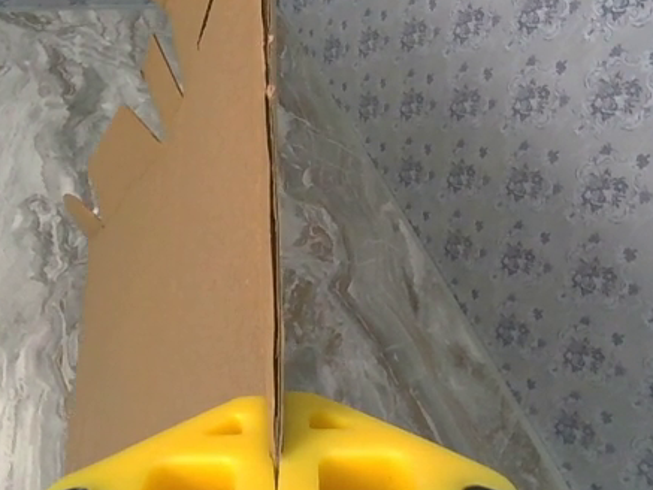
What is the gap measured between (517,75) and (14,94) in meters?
0.566

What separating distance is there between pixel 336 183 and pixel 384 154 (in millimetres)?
90

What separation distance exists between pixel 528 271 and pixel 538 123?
160 mm

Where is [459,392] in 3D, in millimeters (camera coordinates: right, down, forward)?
(144, 160, 667)

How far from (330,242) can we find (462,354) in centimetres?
19.7

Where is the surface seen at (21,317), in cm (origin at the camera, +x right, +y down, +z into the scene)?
(-28.4, 6.8, 52.4)

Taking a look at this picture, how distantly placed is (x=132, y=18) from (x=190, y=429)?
0.826 meters

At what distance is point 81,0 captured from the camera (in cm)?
78.0

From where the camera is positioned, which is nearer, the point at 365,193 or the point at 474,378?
the point at 474,378

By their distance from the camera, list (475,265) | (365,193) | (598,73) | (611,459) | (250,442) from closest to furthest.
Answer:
(250,442) < (598,73) < (611,459) < (475,265) < (365,193)

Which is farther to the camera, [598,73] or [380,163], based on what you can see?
[380,163]

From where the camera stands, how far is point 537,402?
27.07 inches

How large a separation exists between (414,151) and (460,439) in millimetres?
346

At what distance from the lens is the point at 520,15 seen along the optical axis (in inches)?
23.27

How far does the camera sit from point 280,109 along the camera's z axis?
79.8 centimetres

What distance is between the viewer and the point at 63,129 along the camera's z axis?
0.646 meters

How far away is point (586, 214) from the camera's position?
0.585 metres

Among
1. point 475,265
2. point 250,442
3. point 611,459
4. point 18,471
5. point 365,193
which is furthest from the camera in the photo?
point 365,193

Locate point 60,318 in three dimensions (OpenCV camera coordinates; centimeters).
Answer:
(-25.2, 7.1, 53.7)

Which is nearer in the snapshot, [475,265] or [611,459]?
[611,459]

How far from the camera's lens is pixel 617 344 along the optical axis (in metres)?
0.590

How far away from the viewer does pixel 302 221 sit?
2.325 feet

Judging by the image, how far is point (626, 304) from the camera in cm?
57.4
